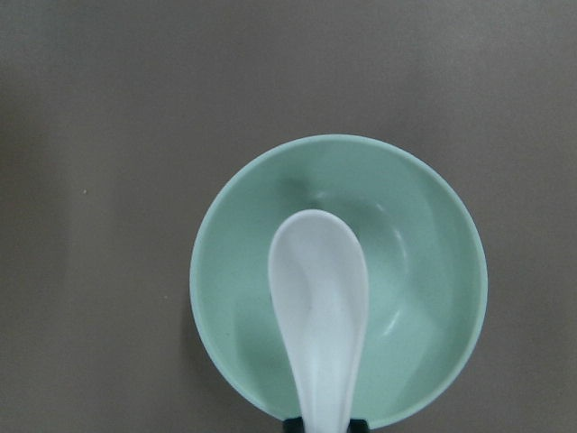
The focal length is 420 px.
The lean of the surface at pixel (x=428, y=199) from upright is 25 degrees.
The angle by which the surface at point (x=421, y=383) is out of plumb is 12 degrees.
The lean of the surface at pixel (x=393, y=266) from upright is 74 degrees.
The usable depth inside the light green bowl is 0.049 m.
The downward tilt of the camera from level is 83 degrees.
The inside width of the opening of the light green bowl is 0.127 m.
